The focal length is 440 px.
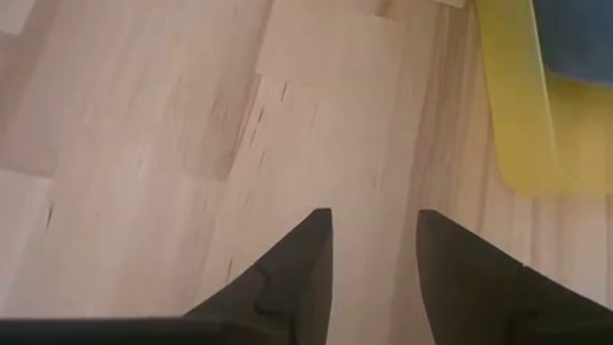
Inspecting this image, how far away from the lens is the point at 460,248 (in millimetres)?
82

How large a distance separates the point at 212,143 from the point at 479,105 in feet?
0.590

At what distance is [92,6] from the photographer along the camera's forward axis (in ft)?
0.909

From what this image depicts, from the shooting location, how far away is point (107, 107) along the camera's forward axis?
26.5 centimetres

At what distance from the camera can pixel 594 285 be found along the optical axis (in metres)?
0.279

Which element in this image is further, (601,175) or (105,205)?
(601,175)

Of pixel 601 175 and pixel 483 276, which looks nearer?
pixel 483 276

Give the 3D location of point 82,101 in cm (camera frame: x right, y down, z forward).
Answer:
(-12.9, -4.1, 26.4)

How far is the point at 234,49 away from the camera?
0.283 metres

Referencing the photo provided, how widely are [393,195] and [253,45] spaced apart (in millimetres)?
131

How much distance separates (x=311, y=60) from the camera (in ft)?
0.944

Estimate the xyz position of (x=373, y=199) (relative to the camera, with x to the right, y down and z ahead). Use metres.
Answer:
(0.042, 0.017, 0.272)

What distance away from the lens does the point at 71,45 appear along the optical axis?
0.886 ft

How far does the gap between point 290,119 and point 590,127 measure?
0.216 meters

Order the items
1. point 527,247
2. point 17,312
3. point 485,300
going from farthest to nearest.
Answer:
point 527,247 → point 17,312 → point 485,300

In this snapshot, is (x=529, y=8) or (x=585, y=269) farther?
(x=585, y=269)

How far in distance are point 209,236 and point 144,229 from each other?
3.6cm

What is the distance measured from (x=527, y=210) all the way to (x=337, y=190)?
12.8cm

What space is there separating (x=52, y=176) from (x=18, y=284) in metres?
0.058

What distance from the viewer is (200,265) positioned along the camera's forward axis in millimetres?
252

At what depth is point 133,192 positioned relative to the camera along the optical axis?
10.08 inches

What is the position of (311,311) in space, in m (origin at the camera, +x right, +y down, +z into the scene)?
(0.001, 0.021, 0.069)

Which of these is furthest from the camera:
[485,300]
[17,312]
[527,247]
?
[527,247]
